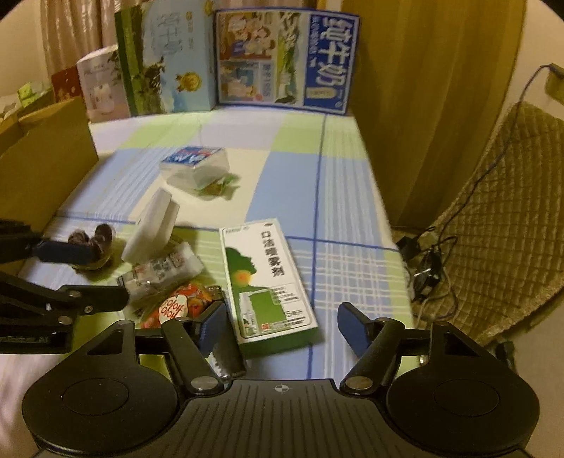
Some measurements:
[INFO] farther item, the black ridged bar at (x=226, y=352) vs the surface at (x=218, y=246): the surface at (x=218, y=246)
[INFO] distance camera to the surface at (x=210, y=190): 30.6 centimetres
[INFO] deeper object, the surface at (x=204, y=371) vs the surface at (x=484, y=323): the surface at (x=484, y=323)
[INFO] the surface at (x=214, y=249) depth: 25.9 centimetres
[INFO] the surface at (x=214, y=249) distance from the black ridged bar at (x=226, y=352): 11.1 centimetres
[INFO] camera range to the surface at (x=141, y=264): 21.9 centimetres
